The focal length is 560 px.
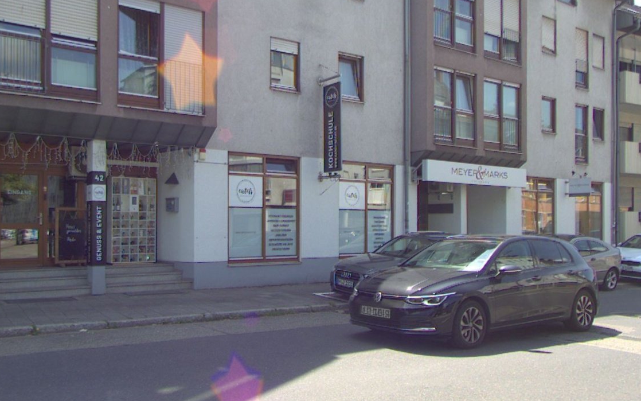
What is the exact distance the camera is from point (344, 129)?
15.8 meters

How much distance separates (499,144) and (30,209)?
1449 centimetres

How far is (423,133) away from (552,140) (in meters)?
7.92

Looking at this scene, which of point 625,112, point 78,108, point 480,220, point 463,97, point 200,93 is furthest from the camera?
point 625,112

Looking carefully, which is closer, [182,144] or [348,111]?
[182,144]

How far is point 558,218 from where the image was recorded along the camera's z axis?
75.0ft

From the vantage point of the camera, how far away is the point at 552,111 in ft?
74.3

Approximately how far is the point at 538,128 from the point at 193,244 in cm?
1463

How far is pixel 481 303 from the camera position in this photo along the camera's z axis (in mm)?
7812

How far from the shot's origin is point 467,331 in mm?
7729

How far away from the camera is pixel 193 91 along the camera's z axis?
12178 mm

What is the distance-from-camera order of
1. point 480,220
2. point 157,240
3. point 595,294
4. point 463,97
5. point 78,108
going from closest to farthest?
point 595,294 < point 78,108 < point 157,240 < point 463,97 < point 480,220

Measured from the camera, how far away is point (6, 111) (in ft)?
31.9

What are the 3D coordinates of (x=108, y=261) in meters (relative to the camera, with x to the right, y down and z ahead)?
(-4.71, 1.31, 11.98)

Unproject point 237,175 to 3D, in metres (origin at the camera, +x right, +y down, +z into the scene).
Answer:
(-2.04, -0.59, 13.63)

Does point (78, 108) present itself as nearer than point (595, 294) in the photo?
No

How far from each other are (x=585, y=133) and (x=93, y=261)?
20192 mm

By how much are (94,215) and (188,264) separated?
2470mm

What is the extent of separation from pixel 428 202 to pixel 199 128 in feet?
31.8

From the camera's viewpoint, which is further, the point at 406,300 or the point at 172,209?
the point at 172,209

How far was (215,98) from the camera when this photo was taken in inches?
518

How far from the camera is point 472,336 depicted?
309 inches

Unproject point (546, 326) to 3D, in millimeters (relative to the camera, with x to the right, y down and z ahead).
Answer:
(3355, 1847, 9091)
